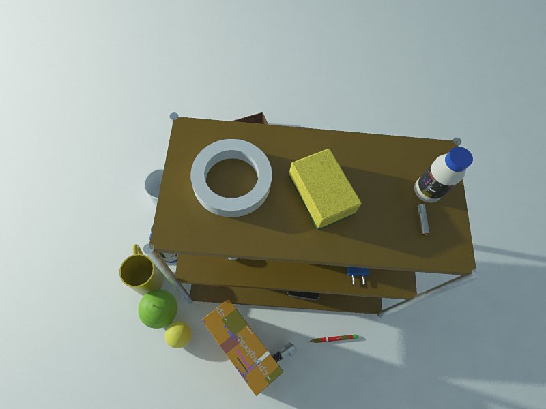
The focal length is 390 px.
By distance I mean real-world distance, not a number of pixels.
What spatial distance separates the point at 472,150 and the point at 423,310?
0.498 meters

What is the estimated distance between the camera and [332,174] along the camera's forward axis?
540 millimetres

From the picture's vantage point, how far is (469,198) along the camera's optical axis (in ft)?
3.494

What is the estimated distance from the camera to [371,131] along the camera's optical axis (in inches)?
44.51

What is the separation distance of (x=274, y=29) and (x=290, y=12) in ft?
0.311

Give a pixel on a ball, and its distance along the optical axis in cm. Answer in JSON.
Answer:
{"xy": [177, 334], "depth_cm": 82.9}

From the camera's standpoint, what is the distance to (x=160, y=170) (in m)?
0.962

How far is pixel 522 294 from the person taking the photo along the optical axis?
3.180ft

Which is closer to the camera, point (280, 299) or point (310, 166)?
point (310, 166)

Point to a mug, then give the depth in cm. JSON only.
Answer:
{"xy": [140, 273], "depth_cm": 92.7}

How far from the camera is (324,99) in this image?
116.6 centimetres

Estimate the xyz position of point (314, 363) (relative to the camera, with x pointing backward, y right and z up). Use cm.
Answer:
(-87.6, 9.4, -35.6)

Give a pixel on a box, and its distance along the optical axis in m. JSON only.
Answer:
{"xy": [242, 347], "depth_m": 0.674}

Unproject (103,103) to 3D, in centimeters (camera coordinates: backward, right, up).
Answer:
(-111.0, -48.0, 28.5)

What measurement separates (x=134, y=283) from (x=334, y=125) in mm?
685

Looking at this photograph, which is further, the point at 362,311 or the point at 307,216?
the point at 362,311

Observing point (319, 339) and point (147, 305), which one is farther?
point (319, 339)

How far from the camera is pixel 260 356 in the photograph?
670mm

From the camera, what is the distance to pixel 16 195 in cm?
98.7

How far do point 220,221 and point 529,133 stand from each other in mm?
1067
